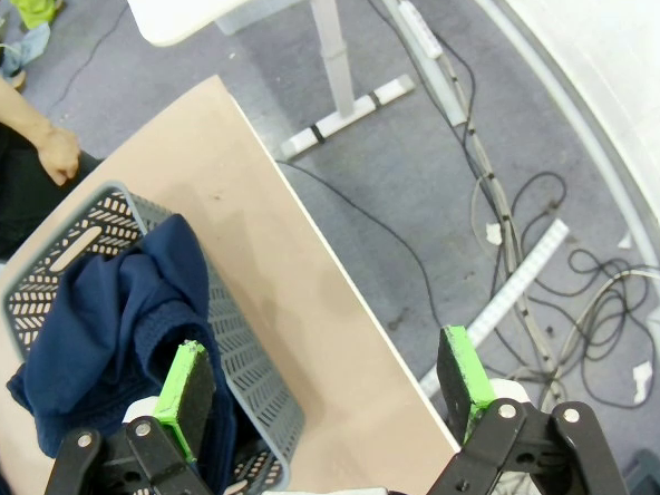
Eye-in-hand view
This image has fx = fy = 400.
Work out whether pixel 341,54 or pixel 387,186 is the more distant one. It's pixel 387,186.
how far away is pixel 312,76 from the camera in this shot The depth is 1.36 m.
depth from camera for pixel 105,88 I'd say 1.48 m.
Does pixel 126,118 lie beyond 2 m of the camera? no
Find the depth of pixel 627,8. Depth: 0.73 m.
